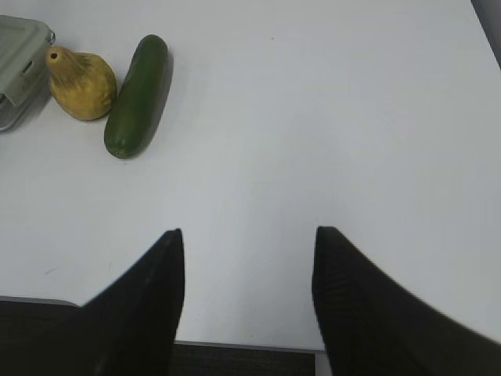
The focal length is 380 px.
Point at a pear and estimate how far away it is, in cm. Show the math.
Pixel: (82, 78)
Endpoints: (77, 52), (89, 119)
Size in the image = √((89 - 77)² + (119 - 52)²) = 68 px
True size ≈ 6.8 cm
Distance from the camera = focal length × true size / size in the image = 380 × 6.8 / 68 = 38.0 cm
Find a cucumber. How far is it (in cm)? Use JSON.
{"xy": [133, 121], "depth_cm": 39.2}
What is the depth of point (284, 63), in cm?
49.2
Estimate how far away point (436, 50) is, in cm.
50.5
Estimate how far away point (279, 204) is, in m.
0.38
